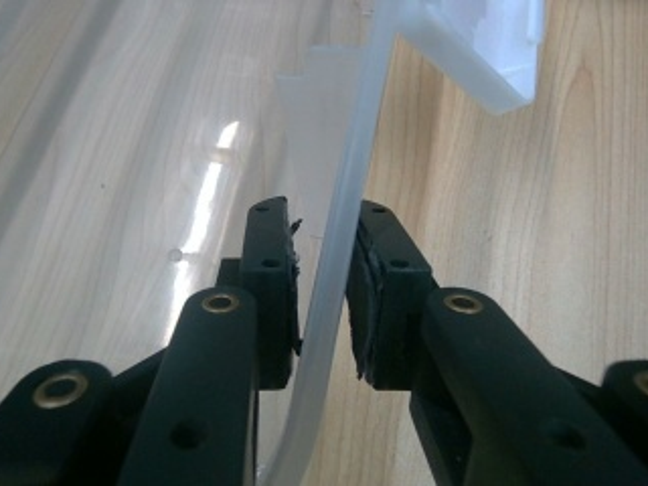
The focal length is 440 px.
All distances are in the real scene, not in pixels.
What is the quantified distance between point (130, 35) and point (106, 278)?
13.5 cm

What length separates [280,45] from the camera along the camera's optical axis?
0.217 meters

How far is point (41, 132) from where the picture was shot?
20.4cm

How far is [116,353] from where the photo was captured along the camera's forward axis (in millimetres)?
165

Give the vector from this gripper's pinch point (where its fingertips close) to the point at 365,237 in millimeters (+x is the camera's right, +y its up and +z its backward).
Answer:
(9, 3, 17)

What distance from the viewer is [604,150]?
0.188 metres

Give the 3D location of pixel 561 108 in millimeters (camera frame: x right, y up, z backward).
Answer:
(101, 58, -196)

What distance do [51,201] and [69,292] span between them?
0.047 m

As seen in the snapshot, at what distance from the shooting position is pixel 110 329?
0.169 meters

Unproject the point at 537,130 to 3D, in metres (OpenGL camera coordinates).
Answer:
(0.089, 0.047, -0.193)

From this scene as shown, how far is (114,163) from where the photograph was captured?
196mm

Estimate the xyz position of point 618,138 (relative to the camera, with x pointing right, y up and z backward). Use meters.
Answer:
(0.120, 0.043, -0.190)

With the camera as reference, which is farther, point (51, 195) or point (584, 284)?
point (51, 195)

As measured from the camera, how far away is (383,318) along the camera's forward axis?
8.3 cm

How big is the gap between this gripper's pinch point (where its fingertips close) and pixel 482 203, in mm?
96

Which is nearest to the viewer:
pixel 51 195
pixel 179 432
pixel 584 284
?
pixel 179 432

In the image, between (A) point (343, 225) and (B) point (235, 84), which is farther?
(B) point (235, 84)

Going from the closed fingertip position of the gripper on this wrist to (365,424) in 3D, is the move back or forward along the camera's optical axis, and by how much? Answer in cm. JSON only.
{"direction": "forward", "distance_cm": 4.2}

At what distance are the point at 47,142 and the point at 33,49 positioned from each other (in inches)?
2.56

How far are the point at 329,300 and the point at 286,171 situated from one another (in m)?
0.114

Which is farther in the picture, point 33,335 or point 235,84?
point 235,84

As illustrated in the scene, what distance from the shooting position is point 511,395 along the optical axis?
58 millimetres

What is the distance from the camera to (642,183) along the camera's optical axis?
182mm

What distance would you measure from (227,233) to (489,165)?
0.368 ft

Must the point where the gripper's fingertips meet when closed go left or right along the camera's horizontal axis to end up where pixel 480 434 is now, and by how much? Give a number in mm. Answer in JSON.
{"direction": "right", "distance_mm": 20}

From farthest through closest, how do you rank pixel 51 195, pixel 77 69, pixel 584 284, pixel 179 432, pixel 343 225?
pixel 77 69 > pixel 51 195 > pixel 584 284 > pixel 343 225 > pixel 179 432
